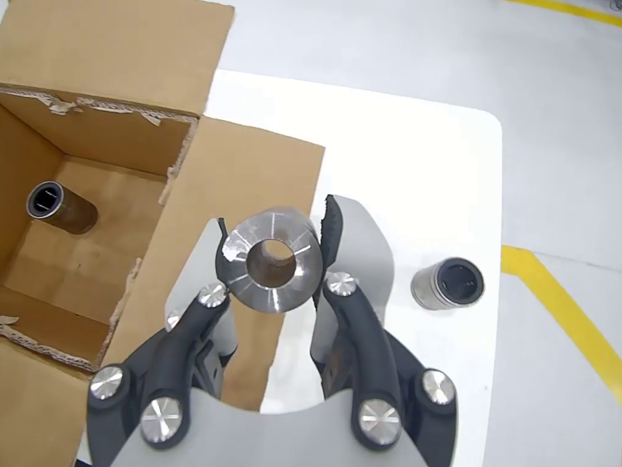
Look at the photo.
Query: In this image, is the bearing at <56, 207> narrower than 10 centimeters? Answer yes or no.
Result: Yes
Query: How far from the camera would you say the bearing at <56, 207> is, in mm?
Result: About 343 millimeters
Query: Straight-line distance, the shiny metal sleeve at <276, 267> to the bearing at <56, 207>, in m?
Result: About 0.361 meters
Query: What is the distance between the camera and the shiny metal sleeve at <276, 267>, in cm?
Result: About 10.8 centimeters
